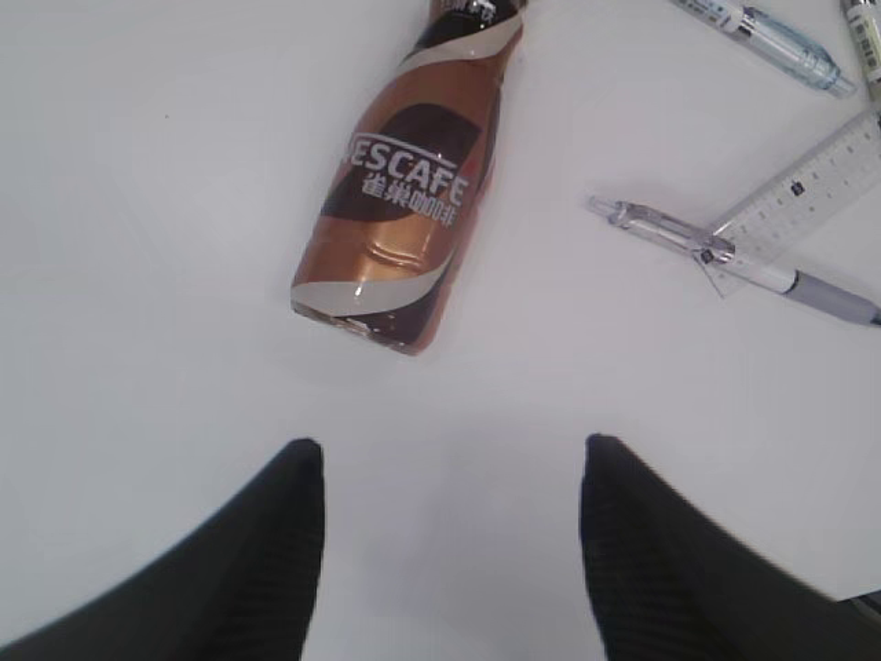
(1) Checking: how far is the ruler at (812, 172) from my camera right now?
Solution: 29.7 centimeters
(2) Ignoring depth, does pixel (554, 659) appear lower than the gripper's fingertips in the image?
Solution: yes
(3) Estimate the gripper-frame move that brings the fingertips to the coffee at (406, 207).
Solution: 1.5 centimeters left, 2.1 centimeters up, 13.2 centimeters forward
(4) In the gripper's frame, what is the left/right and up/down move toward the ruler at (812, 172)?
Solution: 15.8 centimeters right, 2.1 centimeters up
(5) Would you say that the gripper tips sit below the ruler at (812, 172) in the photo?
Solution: yes
